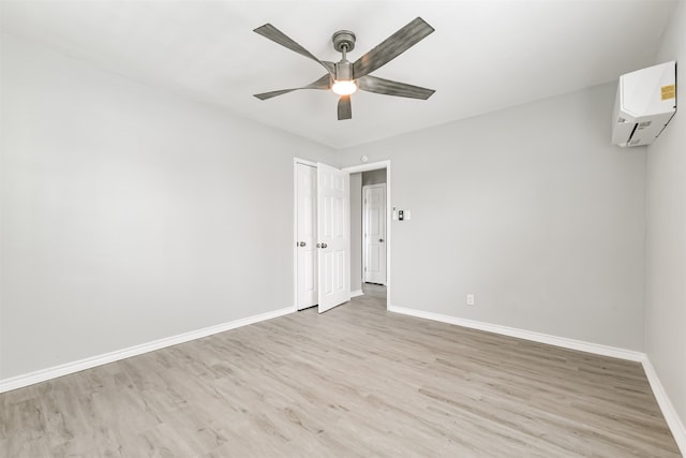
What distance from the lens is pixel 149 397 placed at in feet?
6.73

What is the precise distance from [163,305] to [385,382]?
89.7 inches

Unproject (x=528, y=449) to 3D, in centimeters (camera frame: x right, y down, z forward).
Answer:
(100, 119, 155)

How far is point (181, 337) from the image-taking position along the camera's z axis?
3020 millimetres

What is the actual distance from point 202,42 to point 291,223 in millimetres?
2410

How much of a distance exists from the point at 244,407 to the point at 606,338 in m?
3.22

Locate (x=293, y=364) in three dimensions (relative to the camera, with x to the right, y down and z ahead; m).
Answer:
(-0.44, 1.19, 2.54)

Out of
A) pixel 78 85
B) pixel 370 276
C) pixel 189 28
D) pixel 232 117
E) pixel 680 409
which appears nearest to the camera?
pixel 680 409

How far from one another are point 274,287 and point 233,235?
94 cm

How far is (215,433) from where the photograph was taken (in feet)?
5.53

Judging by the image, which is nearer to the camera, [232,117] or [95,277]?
[95,277]

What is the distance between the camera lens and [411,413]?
186 cm

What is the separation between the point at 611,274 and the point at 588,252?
25cm

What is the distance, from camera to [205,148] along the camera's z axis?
3234 mm

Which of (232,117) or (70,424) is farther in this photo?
(232,117)

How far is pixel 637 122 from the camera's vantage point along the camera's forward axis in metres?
2.02

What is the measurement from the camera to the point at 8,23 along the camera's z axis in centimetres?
199

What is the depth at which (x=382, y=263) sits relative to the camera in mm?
6410

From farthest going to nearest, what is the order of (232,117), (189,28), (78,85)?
(232,117), (78,85), (189,28)

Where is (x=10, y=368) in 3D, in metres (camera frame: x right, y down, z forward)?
(-2.45, 1.02, 2.12)

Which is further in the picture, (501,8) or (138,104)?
(138,104)

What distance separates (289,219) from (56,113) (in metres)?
2.52

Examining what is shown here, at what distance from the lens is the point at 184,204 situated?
3066mm
